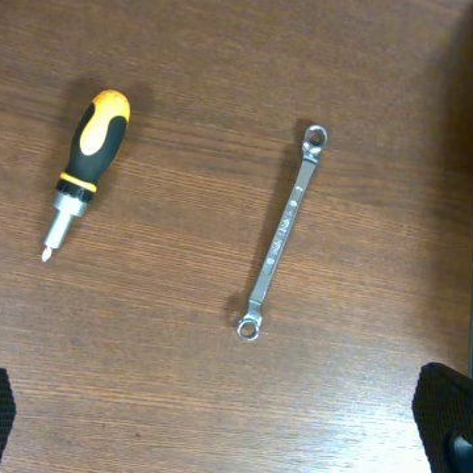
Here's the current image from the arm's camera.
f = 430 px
| wrist-cam gripper alignment to the yellow-black screwdriver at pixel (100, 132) (inches) | 2.9 left, 0.5 up |
| end effector tip to the silver wrench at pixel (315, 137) distance (inches) | 10.5 |
| fingers to the yellow-black screwdriver forward along the gripper's pointing direction (inches) | 7.9 |
